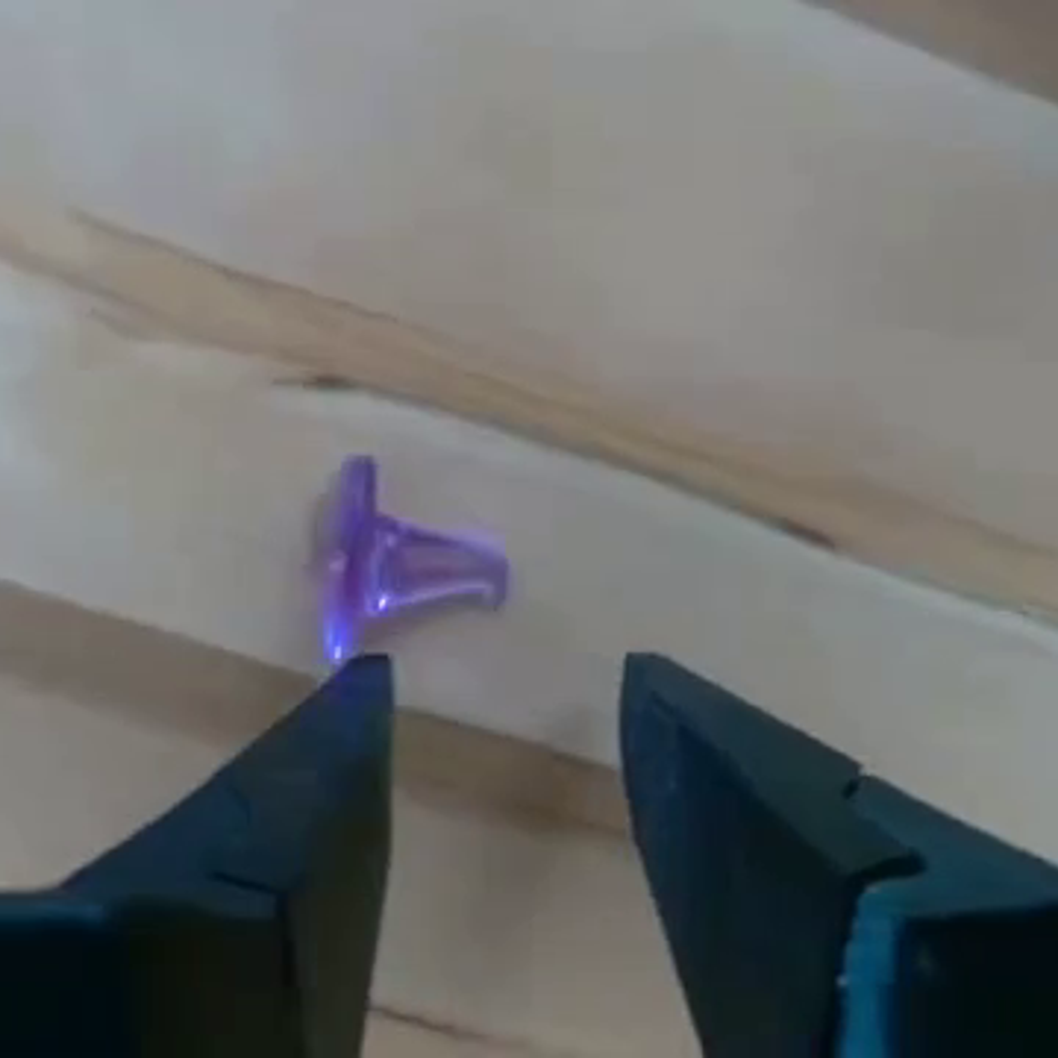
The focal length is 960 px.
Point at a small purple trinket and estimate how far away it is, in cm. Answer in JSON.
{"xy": [401, 568], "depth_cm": 11.4}
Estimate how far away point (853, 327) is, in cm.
10.7
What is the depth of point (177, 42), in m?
0.097
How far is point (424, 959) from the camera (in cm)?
13.2
